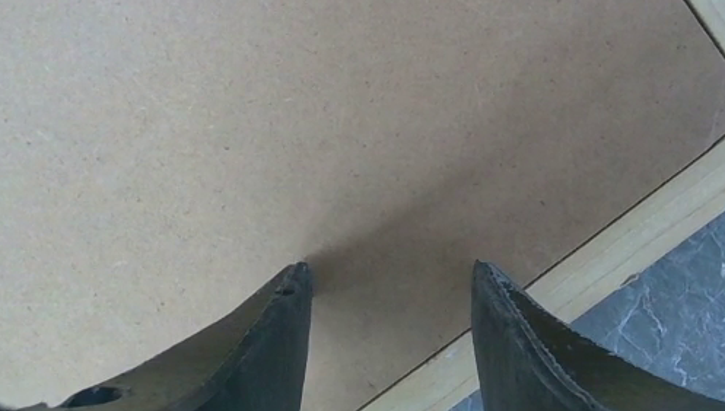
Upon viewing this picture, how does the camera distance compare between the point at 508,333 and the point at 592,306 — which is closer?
the point at 508,333

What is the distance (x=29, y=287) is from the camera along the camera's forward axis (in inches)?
6.52

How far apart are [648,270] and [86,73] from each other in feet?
0.50

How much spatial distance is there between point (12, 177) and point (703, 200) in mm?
172

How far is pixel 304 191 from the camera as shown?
156mm

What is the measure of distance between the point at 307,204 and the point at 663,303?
0.333 feet

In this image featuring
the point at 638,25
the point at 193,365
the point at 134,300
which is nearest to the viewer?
the point at 193,365

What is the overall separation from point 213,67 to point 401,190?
0.05m

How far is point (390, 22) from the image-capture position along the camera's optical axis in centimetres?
14.4

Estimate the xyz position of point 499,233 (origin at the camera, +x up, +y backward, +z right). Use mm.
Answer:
(-7, -159, 35)

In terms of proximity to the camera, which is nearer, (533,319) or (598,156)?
(533,319)

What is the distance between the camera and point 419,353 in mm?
169

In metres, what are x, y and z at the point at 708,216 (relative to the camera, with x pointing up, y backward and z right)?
(-0.003, -0.156, 0.089)

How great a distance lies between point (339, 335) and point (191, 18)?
8.7 centimetres

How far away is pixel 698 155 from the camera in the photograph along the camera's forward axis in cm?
15.2

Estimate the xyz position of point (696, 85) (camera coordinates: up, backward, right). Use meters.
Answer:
(0.029, -0.147, 0.081)

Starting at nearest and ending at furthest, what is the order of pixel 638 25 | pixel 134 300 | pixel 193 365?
pixel 193 365
pixel 638 25
pixel 134 300

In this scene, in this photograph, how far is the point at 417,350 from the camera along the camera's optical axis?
169 millimetres

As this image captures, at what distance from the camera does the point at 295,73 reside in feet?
0.49

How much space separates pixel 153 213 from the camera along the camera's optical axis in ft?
0.52

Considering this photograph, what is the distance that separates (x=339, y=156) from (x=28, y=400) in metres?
0.11

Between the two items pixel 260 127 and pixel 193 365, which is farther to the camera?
pixel 260 127

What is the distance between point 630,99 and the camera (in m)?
0.15
